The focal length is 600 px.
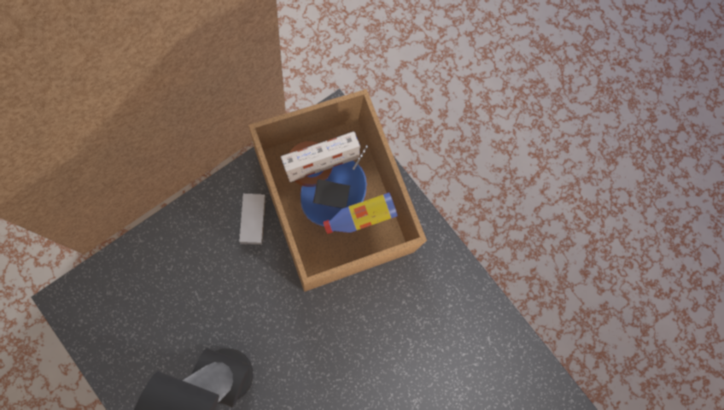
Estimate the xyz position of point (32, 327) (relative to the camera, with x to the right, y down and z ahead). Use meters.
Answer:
(-1.224, 0.456, 2.227)

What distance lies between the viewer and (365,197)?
1574 millimetres

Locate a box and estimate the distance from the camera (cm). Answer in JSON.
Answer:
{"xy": [331, 194], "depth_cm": 142.6}

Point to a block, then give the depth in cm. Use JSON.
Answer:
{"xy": [252, 219], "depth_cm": 150.7}

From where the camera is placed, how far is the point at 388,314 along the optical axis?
1510 mm

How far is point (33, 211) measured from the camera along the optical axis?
176.7 centimetres

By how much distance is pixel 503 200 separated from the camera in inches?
98.96

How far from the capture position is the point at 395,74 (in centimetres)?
260.7

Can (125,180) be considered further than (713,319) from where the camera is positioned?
No

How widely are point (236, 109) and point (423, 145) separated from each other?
0.83 m

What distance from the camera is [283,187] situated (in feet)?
5.12

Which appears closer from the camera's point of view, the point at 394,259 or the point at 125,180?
the point at 394,259

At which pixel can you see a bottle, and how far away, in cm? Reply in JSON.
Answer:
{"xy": [362, 214], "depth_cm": 137.9}

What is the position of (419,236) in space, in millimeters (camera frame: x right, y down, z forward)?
(134, 73, 1393)

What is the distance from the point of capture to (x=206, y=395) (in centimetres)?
93.4

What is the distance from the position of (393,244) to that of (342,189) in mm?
225

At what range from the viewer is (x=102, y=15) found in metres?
1.26

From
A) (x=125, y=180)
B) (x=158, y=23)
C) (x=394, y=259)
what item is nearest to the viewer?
(x=158, y=23)

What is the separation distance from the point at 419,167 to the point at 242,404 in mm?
1363

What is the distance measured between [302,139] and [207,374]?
69.5cm
